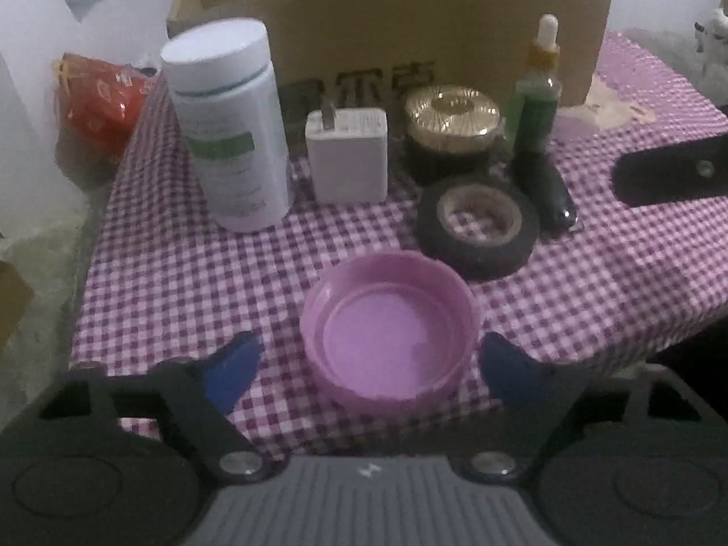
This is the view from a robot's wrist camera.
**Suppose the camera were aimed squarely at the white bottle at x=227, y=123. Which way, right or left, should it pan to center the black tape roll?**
right

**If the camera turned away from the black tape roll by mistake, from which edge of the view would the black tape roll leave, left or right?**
right

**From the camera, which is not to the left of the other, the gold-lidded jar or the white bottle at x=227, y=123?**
the gold-lidded jar

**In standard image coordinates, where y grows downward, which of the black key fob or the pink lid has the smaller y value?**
the black key fob

